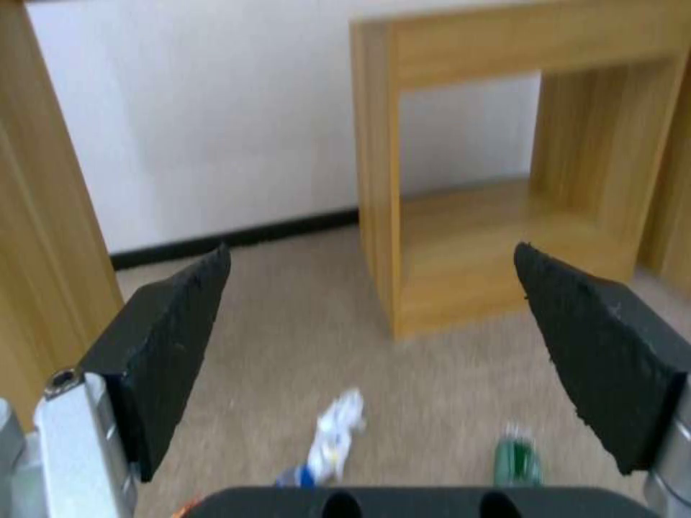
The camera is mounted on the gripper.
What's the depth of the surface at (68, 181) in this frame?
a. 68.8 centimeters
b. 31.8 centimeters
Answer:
a. 68.8 centimeters
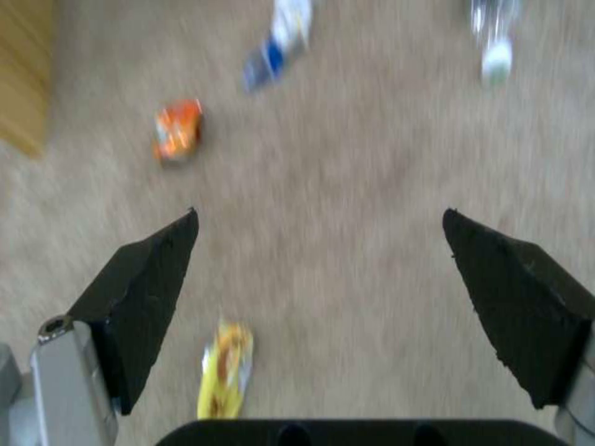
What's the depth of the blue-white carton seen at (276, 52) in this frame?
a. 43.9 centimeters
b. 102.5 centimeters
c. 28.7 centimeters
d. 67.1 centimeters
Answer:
a. 43.9 centimeters
